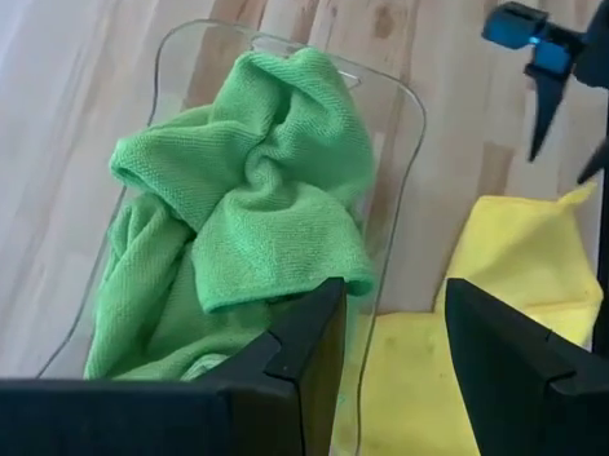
<question>Which is nearer to the fingertips of the gripper, the green cloth at pixel (234, 234) or the bright yellow microfiber cloth at pixel (519, 256)?</question>
<answer>green cloth</answer>
